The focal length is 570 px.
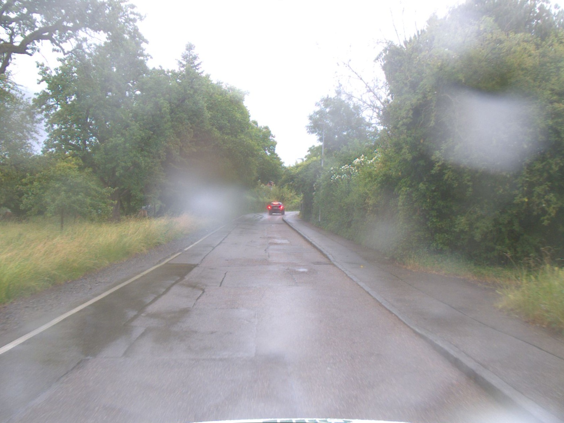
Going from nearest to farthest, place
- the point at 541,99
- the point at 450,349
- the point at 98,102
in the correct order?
the point at 450,349, the point at 541,99, the point at 98,102

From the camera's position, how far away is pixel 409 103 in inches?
527

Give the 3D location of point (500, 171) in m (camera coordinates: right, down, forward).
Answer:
(5.16, -0.90, 13.50)

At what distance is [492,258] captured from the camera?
14532 millimetres

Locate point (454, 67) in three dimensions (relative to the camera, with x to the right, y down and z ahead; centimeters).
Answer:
(374, -298, 1238)

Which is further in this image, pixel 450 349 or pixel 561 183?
pixel 561 183

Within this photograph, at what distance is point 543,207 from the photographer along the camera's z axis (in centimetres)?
1248

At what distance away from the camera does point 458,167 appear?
1340 cm

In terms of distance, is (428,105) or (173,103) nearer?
(428,105)

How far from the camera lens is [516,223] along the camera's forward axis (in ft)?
42.0

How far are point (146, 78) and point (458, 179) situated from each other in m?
18.5

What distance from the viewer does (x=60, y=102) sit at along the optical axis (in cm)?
3006

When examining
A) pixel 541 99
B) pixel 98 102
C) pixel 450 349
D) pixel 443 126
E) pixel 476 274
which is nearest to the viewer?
pixel 450 349

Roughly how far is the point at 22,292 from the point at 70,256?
2382 millimetres

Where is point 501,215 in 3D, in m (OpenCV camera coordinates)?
(5.07, 0.09, 13.20)

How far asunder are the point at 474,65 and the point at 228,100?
105 ft

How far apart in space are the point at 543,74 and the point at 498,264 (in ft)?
14.7

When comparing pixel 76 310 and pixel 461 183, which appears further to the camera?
pixel 461 183

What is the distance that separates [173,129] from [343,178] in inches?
363

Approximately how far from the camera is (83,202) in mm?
22697

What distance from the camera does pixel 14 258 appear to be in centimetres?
1139

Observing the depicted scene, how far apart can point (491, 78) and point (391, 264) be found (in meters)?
4.94

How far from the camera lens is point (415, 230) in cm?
1502
